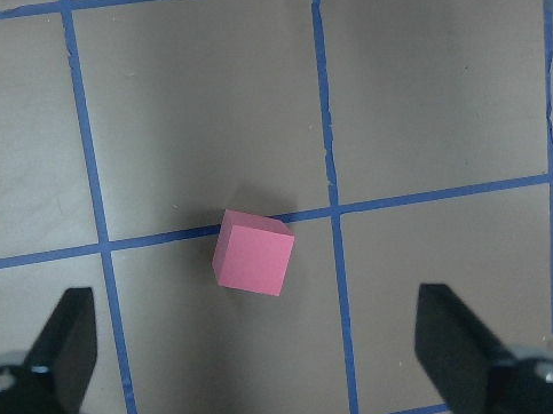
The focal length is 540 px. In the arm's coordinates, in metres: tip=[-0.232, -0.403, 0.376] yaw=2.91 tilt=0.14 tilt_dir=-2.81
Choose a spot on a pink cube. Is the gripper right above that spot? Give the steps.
Pink cube: at (254, 243)
Spot straight below the gripper: (191, 156)
Gap right in the image: about 0.052 m
Gap up in the image: about -0.073 m
Image right, in the arm's axes = (cos(yaw), sin(yaw)) = (cos(2.91), sin(2.91)) = (-0.973, 0.230)
Image up, in the arm's axes = (-sin(yaw), cos(yaw)) = (-0.230, -0.973)
Move = gap right * image right + gap up * image up = 0.052 * (-0.973, 0.230) + (-0.073) * (-0.230, -0.973) = (-0.034, 0.083) m
Target = tip + move = (-0.232, -0.403) + (-0.034, 0.083) = (-0.266, -0.320) m
Distance to move = sqrt((-0.034)^2 + 0.083^2) = 0.090 m
Lined up (within 0.02 m)? 0.090 >= 0.02, so no
